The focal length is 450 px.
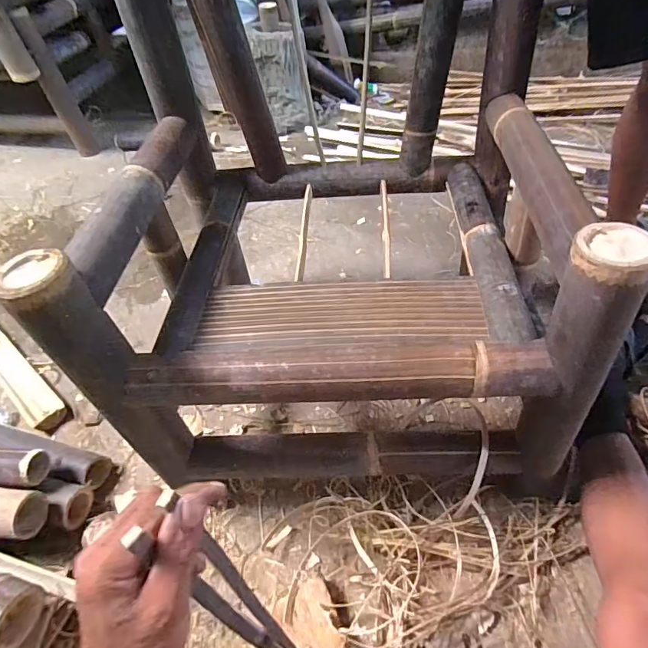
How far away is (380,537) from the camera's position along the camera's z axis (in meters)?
0.696

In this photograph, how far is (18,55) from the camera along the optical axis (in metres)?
1.468

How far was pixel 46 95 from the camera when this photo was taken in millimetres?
1600

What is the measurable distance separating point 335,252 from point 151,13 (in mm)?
676

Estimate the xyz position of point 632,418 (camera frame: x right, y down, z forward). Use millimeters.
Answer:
(544, 163, 770)

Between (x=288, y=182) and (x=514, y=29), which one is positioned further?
(x=288, y=182)

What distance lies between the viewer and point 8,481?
2.491ft

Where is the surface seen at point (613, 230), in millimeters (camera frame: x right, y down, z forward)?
(283, -92, 421)

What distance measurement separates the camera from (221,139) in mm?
1692

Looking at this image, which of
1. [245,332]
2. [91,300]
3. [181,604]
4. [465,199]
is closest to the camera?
[181,604]

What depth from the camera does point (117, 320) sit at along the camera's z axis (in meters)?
1.126

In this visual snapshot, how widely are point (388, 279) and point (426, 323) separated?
0.340 ft

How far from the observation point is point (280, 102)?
1.616 metres

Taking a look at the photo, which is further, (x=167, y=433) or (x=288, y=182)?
(x=288, y=182)

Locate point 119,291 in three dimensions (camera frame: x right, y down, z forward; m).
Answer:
(-0.508, -0.088, 1.174)

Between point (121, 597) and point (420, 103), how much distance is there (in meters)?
0.754

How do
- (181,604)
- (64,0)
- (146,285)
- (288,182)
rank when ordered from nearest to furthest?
(181,604)
(288,182)
(146,285)
(64,0)

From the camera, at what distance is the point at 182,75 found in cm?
76.0

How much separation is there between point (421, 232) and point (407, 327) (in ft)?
2.392

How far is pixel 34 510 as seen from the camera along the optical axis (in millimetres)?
733

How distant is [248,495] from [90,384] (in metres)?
0.372

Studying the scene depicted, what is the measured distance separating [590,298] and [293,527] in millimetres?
571

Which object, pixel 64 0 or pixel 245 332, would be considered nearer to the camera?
pixel 245 332
